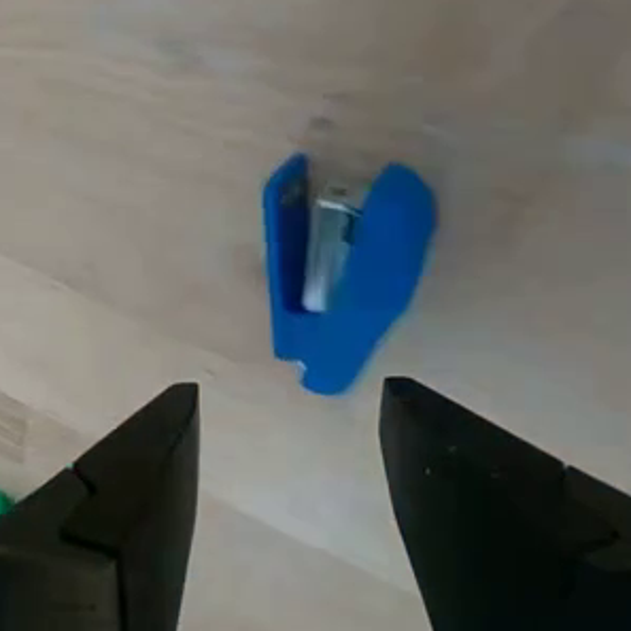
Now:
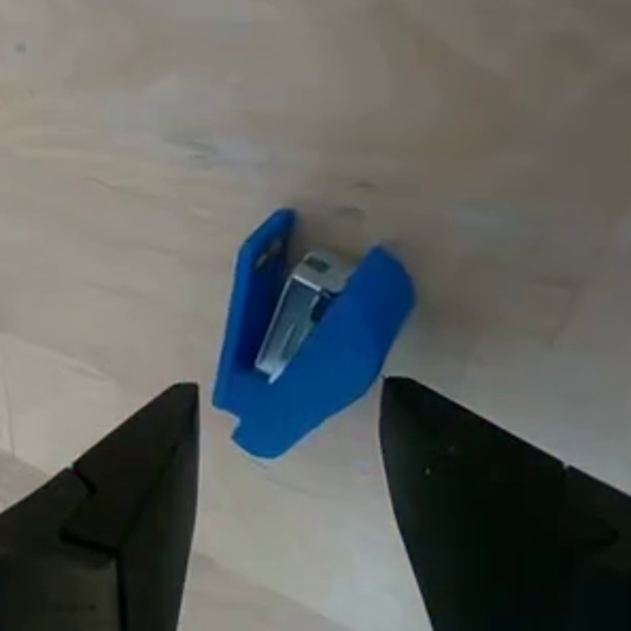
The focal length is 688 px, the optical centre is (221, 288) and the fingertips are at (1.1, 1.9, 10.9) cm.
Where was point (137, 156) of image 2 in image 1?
[122, 61]
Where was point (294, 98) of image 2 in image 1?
[283, 9]
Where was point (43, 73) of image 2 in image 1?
out of view
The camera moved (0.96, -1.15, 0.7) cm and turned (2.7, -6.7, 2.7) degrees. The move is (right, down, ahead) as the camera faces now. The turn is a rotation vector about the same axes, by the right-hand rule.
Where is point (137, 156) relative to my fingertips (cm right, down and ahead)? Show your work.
Match in image 1: (122, 61)
Lens distortion: small
Corrected for the turn = (122, 61) rotated by (-2.7, 6.7, -2.7) degrees = (194, 102)
Shift in x = 194 - 137 = 57 px
Pixels from centre = 194 - 221 = -27 px
Depth = (focal length * move right - pixels from centre * move ahead) / shift = (688 * 0.96 - (-27) * 0.7) / 57 = (660.48 - (-18.9)) / 57 = 679.38 / 57 = 11.9 cm
Right of the camera = (x - centre x) * depth / focal length = (137 - 221) * 11.9 / 688 = -1.5 cm
Down from the camera = (y - centre y) * depth / focal length = (156 - 288) * 11.9 / 688 = -2.3 cm
Offset = (right, down, depth) - fingertips = (-1.5, -2.3, 11.9) - (1.1, 1.9, 10.9) = (-2.6, -4.2, 1.0) cm
Between the fingers? no
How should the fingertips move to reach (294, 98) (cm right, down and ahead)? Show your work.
Match in image 1: (283, 9)
Lens distortion: small
Corrected for the turn = (283, 9) rotated by (-2.7, 6.7, -2.7) degrees = (351, 37)
Shift in y = 37 - 98 = -61 px
Pixels from centre = 37 - 288 = -251 px
Depth = (focal length * move down - pixels from centre * move ahead) / shift = (688 * (-1.15) - (-251) * 0.7) / (-61) = (-791.2 - (-175.7)) / (-61) = -615.5 / (-61) = 10.1 cm
Right of the camera = (x - centre x) * depth / focal length = (294 - 221) * 10.1 / 688 = 1.1 cm
Down from the camera = (y - centre y) * depth / focal length = (98 - 288) * 10.1 / 688 = -2.8 cm
Offset = (right, down, depth) - fingertips = (1.1, -2.8, 10.1) - (1.1, 1.9, 10.9) = (0.0, -4.7, -0.8) cm
Between the fingers? no
